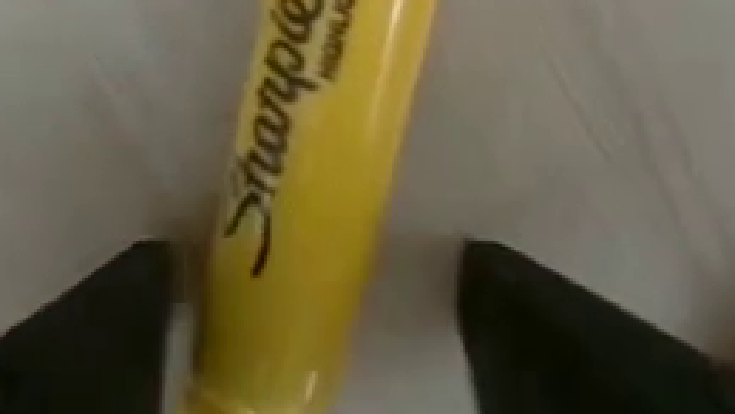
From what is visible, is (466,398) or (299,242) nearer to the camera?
(299,242)

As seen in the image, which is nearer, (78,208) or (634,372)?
(634,372)

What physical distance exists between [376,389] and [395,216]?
0.068 feet

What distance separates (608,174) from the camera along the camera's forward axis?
0.347 ft

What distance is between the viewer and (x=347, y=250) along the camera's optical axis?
0.089 metres

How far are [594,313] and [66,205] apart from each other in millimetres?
56

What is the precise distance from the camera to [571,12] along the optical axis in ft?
0.329

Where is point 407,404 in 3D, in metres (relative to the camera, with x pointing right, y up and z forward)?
(0.004, -0.023, 0.111)

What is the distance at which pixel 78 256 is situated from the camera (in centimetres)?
10.2

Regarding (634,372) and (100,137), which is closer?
(634,372)

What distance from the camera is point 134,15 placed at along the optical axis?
9.5cm

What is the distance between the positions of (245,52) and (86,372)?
0.137 feet

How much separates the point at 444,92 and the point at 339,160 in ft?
0.070

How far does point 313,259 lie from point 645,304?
0.142 feet

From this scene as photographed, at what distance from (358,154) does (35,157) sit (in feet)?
0.125

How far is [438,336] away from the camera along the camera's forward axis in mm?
109

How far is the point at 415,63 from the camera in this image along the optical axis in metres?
0.086

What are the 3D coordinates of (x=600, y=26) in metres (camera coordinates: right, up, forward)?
(0.025, 0.019, 0.101)

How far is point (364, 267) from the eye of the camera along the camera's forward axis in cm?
9.2

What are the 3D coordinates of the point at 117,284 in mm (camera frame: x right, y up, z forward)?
(-24, -7, 86)

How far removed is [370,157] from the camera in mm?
86
